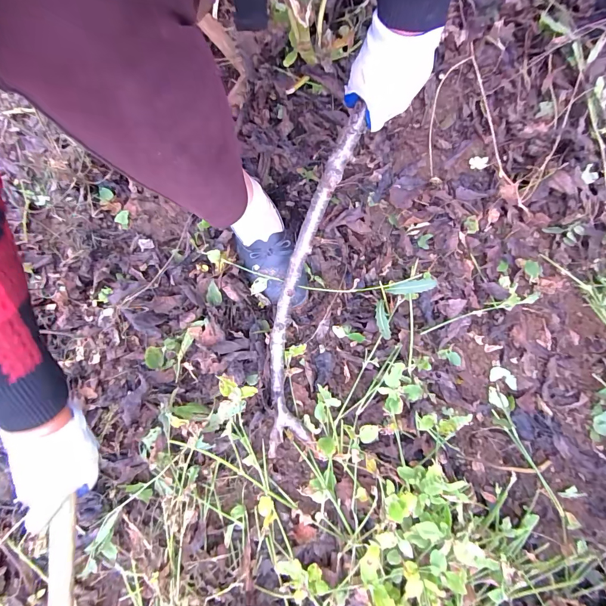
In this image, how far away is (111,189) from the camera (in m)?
0.606

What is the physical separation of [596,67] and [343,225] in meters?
0.472

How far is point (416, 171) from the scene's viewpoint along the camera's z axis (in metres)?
0.626

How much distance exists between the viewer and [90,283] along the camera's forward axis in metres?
0.580

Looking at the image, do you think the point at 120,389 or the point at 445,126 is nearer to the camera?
the point at 120,389

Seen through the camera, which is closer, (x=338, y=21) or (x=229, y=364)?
(x=229, y=364)

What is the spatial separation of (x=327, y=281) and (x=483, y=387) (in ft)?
1.026

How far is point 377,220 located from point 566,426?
0.462 metres

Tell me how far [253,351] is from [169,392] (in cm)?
13.3

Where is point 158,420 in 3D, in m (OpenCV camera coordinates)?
(-0.214, 0.174, 0.516)

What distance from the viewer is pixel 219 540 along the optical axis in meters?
0.552

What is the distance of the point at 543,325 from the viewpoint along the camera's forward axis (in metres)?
0.570

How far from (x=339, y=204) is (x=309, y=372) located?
294mm

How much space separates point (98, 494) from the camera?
528mm

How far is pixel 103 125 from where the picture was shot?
0.228 meters

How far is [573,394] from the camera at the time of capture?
1.826 ft

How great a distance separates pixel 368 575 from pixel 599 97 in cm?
79.3

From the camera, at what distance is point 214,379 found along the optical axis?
0.535m

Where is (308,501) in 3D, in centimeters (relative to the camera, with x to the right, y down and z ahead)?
(0.9, 32.5, 56.6)

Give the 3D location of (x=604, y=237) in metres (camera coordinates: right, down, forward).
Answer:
(0.516, -0.112, 0.595)
